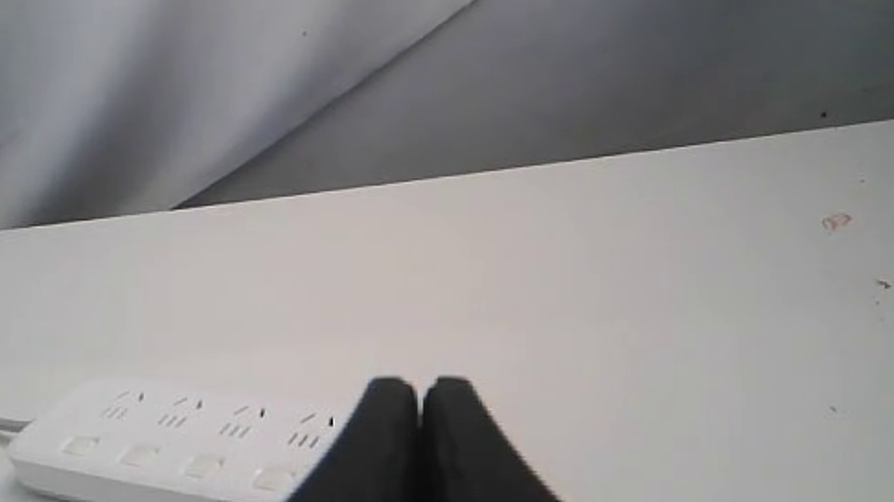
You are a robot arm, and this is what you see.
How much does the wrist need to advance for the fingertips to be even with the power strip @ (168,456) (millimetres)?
About 274 millimetres along the axis.
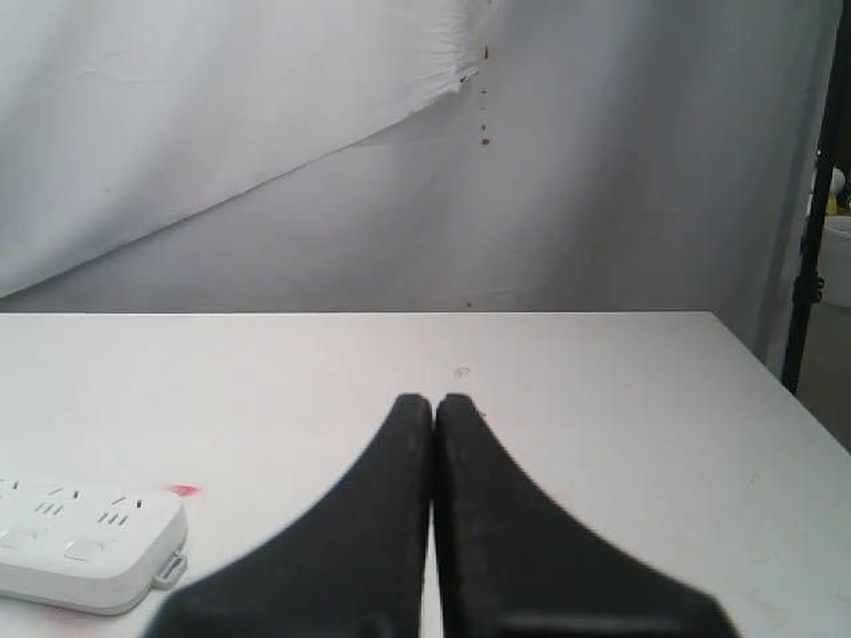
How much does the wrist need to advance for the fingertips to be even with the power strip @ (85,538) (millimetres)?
About 193 millimetres along the axis.
